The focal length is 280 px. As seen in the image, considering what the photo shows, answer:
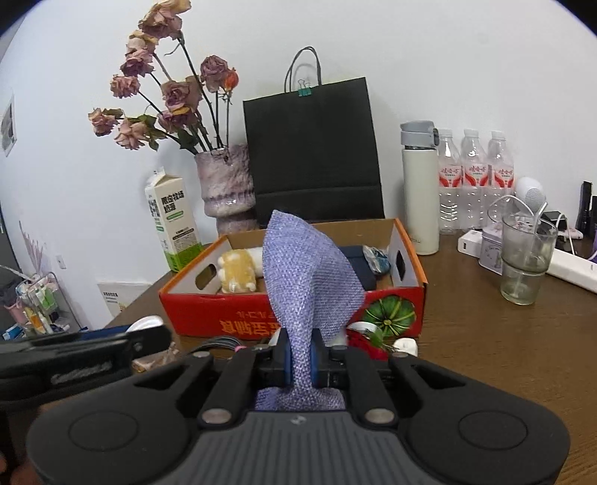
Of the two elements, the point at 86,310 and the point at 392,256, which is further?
the point at 86,310

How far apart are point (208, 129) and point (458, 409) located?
0.613 m

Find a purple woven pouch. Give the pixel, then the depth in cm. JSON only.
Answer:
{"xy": [306, 276], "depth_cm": 14.4}

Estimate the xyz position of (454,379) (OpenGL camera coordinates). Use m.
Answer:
(0.046, -0.033, -0.068)

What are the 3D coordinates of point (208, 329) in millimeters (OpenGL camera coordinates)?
(-119, -79, -345)

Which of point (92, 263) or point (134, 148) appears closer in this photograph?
point (134, 148)

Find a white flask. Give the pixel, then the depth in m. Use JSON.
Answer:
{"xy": [420, 190], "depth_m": 0.426}

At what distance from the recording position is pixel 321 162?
0.490m

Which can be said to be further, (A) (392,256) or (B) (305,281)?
(A) (392,256)

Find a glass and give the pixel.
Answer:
[526,261]

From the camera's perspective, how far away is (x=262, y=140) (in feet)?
1.650

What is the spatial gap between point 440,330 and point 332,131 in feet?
1.235

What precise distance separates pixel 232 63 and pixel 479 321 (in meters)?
0.718

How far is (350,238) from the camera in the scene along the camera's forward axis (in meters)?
0.488

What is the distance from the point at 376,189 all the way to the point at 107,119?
620mm

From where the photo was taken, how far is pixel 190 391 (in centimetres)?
6.8

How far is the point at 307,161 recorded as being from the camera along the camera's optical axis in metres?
0.498

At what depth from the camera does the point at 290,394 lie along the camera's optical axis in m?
0.105

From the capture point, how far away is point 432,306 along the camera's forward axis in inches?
13.40

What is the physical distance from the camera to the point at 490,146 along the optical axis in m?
0.446

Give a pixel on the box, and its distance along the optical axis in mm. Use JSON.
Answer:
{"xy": [209, 310], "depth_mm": 326}
